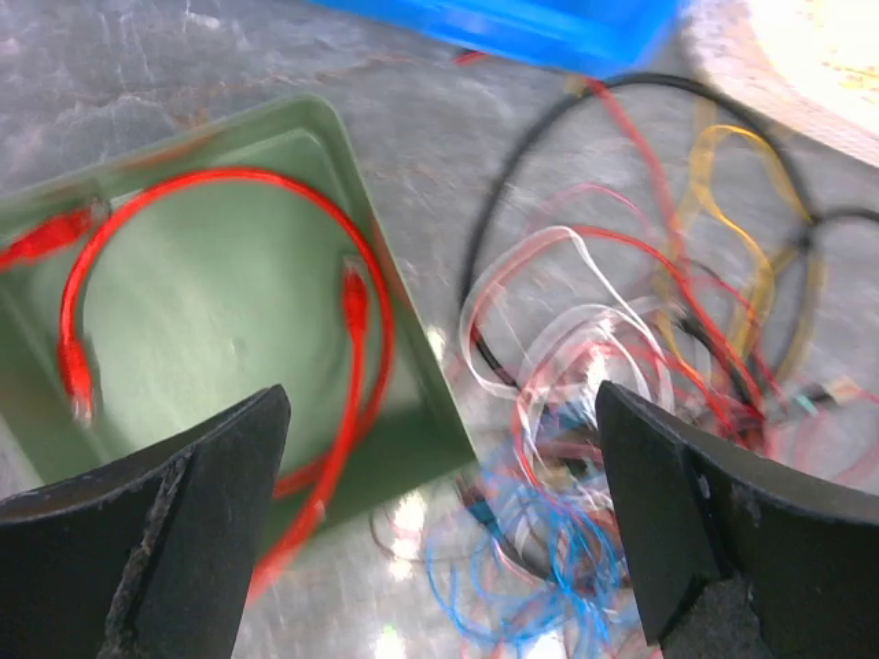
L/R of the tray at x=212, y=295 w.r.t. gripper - Left.
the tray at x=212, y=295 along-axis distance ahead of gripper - 4.7 in.
